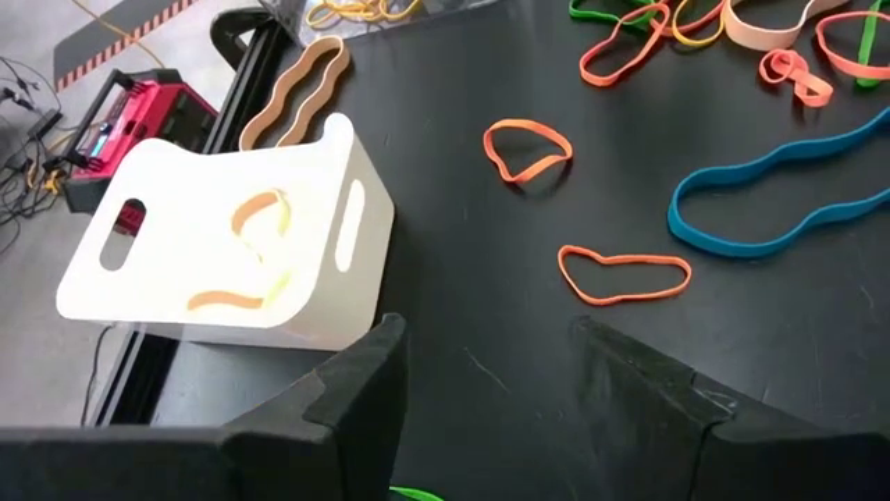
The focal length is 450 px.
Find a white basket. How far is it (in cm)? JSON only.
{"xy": [228, 238], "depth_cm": 36.3}
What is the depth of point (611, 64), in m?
0.333
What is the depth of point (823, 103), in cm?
26.6
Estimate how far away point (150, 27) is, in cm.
245.8
